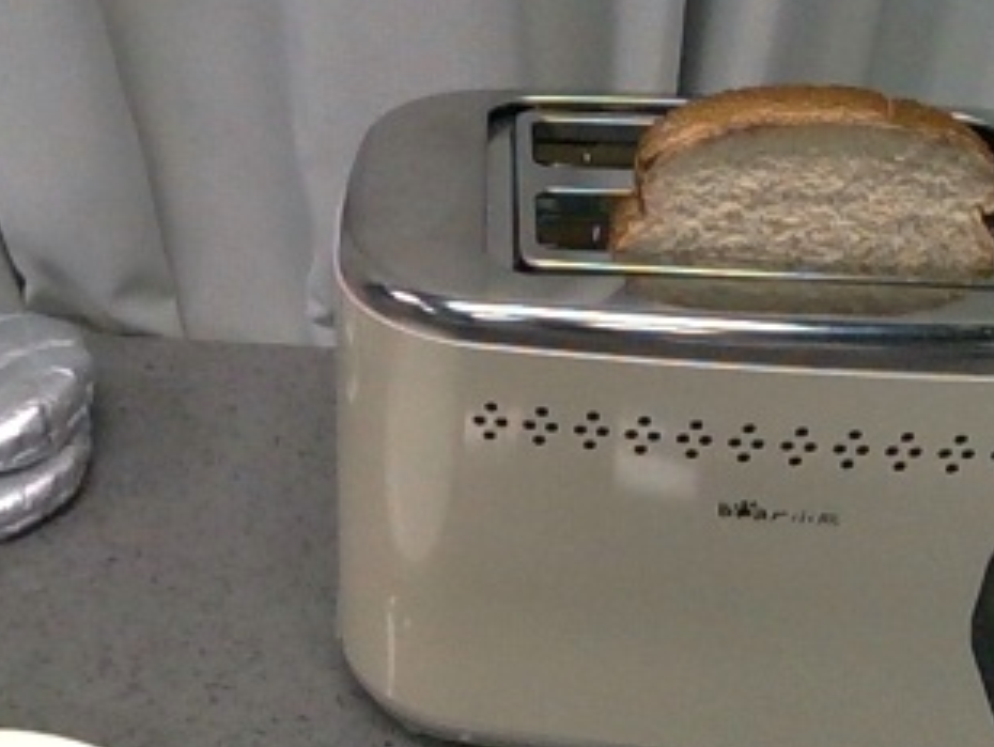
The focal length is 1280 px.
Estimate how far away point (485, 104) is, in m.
0.437
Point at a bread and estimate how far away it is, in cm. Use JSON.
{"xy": [790, 181], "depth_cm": 33.4}
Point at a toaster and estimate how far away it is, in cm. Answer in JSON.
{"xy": [678, 517], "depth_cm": 34.7}
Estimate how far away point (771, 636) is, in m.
0.366
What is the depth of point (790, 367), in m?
0.318
